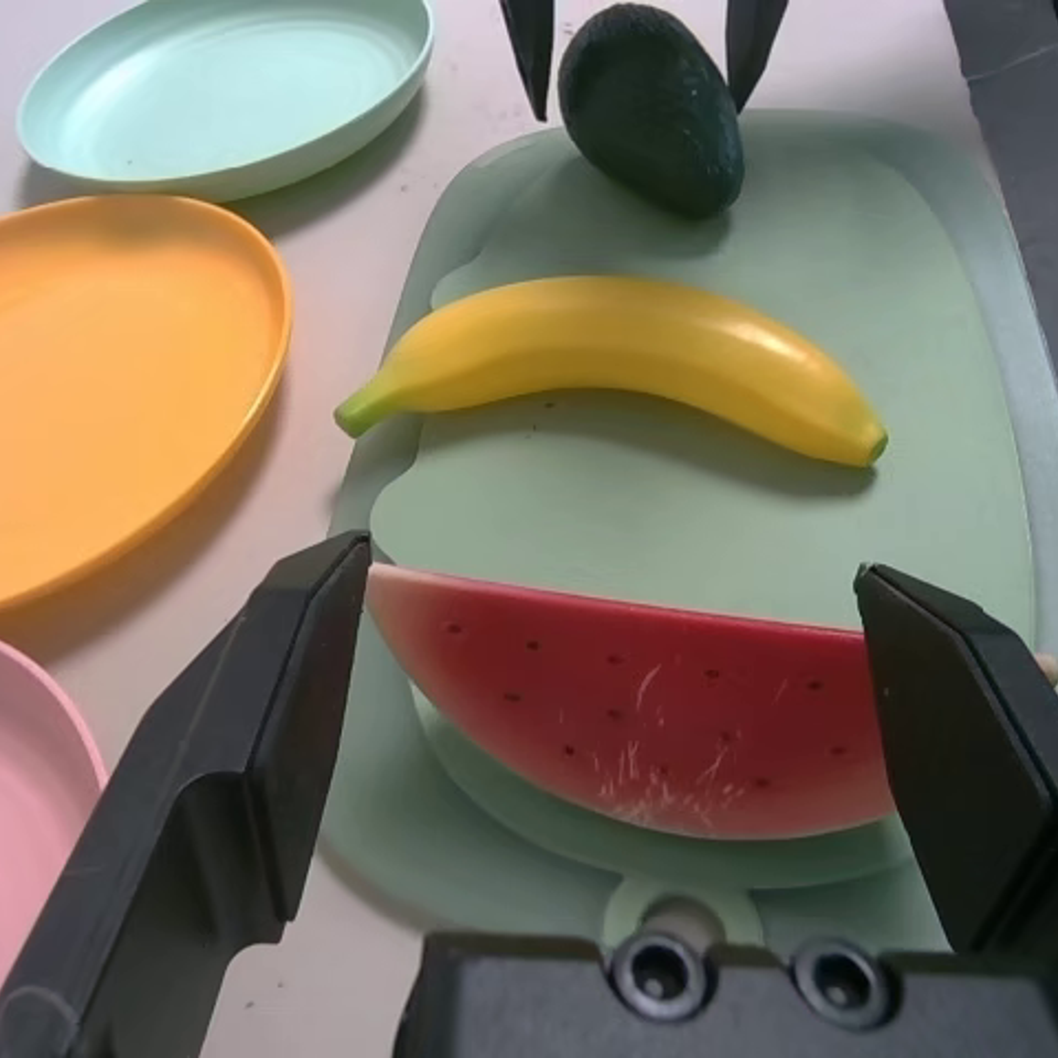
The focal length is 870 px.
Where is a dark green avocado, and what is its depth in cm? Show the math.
Location: (646, 104)
Opposite edges: (602, 169), (711, 60)
Apparent size = sqrt((711 - 602)^2 + (169 - 60)^2) = 154 px
Real size ≈ 5.4 cm
Depth = focal length * real size / apparent size = 870 * 5.4 / 154 = 30.5 cm
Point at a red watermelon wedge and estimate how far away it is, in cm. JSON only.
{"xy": [706, 726], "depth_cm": 15.1}
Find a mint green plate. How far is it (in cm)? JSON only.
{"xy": [217, 100], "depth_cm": 43.1}
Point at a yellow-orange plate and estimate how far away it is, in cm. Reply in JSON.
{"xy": [60, 369], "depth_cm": 32.5}
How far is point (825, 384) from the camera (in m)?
0.24
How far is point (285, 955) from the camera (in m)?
0.20
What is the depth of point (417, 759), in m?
0.22
